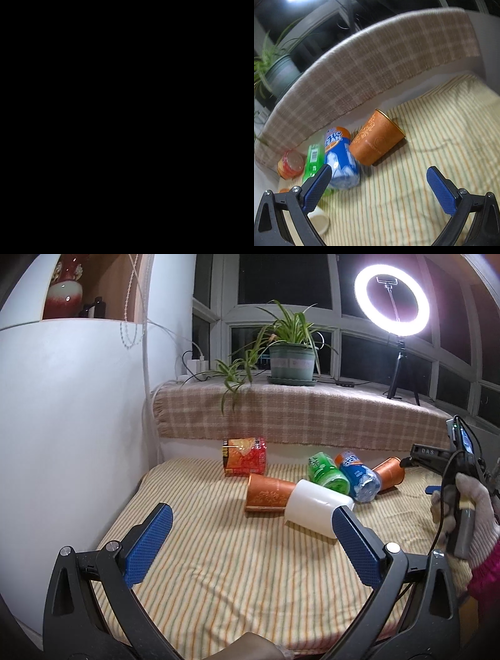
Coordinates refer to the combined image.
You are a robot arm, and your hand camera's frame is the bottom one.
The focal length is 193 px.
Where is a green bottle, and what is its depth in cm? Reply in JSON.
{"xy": [326, 470], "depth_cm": 34.8}
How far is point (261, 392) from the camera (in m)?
0.424
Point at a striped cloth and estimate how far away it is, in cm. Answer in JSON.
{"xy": [237, 553], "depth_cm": 25.2}
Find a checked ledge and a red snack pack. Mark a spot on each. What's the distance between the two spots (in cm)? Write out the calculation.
Checked ledge: pixel (297, 416), depth ≈ 43.5 cm
Red snack pack: pixel (245, 457), depth ≈ 41.2 cm
Offset across the image ≈ 15.1 cm
Depth offset = 43.5 - 41.2 = 2.3 cm
Straight-line distance = √(offset across the image² + depth offset²) = √(15.1² + 2.3²) = 15.3 cm
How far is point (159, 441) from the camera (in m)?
0.507
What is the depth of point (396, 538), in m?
0.241
